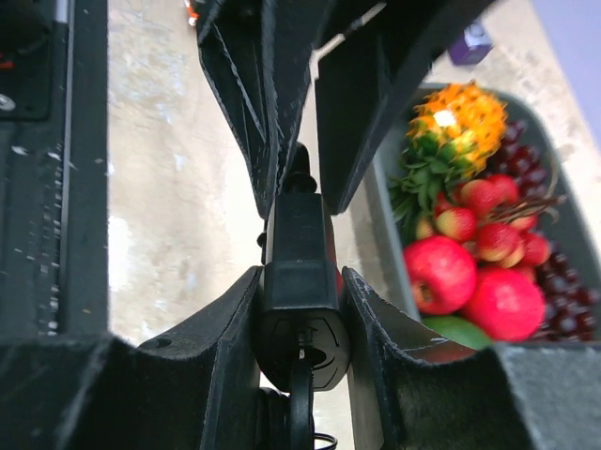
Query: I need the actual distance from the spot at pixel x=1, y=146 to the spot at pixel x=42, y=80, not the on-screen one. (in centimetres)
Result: The distance is about 8.2 centimetres.
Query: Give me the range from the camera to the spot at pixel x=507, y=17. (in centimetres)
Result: 63.2 centimetres.
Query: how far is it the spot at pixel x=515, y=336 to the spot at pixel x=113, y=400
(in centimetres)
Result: It comes to 39.0 centimetres.
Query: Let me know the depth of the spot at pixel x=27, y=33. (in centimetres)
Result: Close to 36.8 centimetres.
